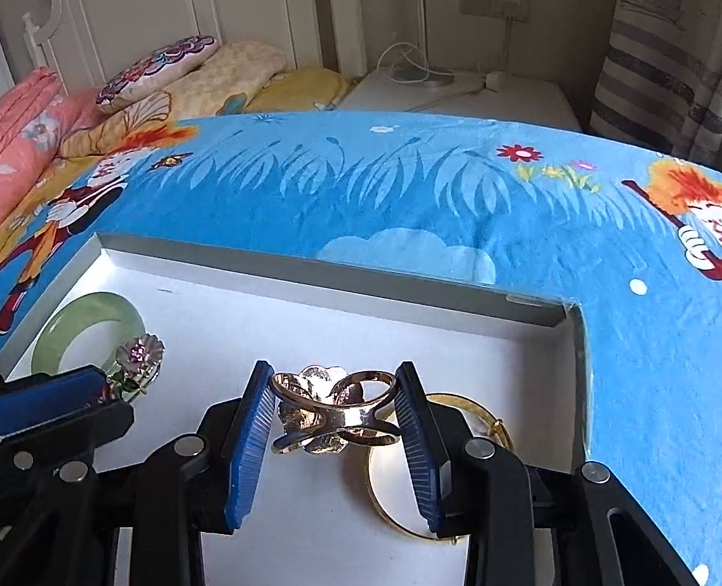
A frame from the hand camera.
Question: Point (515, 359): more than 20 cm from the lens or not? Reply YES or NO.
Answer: NO

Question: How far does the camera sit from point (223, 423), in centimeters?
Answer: around 8.7 cm

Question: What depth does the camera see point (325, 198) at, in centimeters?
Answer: around 27.2 cm

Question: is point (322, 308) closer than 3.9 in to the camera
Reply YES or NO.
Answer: NO

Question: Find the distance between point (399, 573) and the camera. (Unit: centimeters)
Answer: around 11.6 cm

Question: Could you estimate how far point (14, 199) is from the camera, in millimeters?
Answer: around 694 mm

